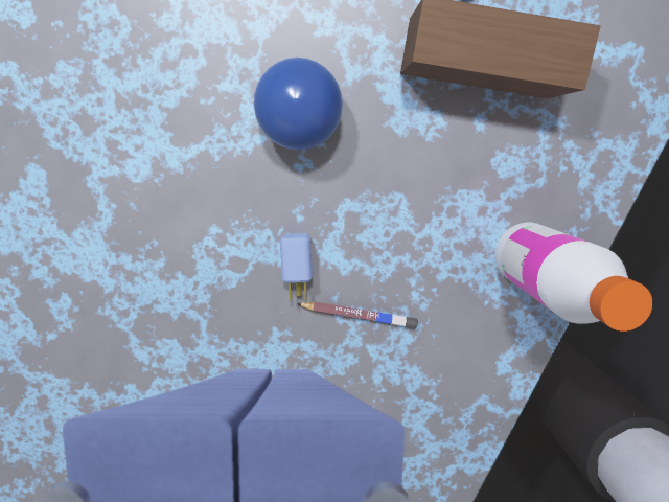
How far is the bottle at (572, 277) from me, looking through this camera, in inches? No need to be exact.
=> 12 inches.
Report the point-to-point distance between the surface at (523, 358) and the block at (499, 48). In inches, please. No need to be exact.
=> 11 inches.
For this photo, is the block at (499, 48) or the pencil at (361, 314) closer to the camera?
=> The block.
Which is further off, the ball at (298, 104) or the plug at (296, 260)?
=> The plug.
